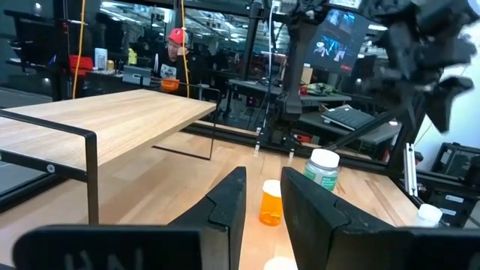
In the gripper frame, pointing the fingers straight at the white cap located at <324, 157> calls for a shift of 15.1 centimetres right and 14.7 centimetres down.
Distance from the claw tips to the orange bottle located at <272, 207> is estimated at 32.2 centimetres.
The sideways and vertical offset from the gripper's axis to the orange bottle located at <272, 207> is 4.1 centimetres right and 19.8 centimetres down.
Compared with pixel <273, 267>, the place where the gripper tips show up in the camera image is higher.
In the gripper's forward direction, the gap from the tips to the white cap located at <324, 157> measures 34.1 centimetres.
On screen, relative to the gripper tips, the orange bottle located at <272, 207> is lower.
